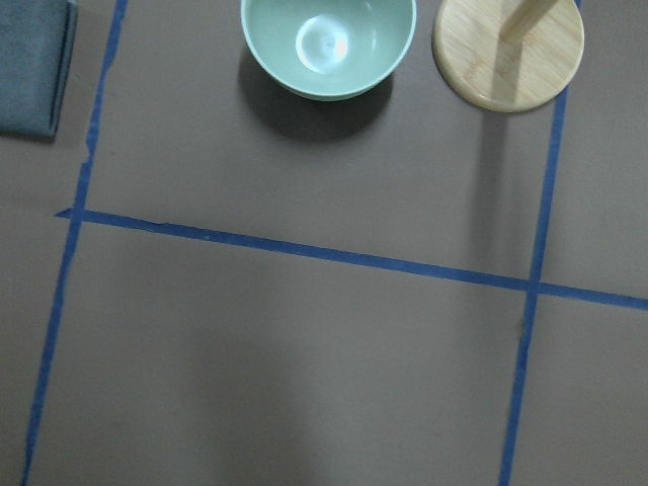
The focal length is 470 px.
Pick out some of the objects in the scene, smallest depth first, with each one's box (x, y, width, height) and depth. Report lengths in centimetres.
dark blue folded cloth: [0, 0, 77, 137], 39.6 cm
light green bowl: [241, 0, 175, 101], 40.8 cm
wooden paper towel holder: [432, 0, 152, 112], 40.9 cm

